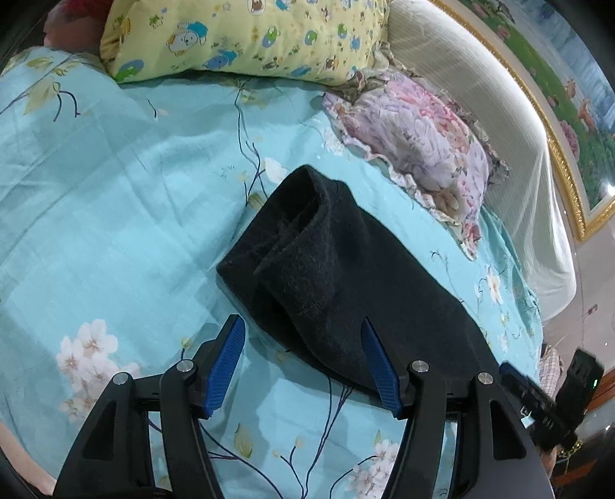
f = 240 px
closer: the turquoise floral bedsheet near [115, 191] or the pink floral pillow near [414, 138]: turquoise floral bedsheet
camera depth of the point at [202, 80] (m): 0.198
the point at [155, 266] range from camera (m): 0.126
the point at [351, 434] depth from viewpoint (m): 0.141
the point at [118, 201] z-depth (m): 0.120
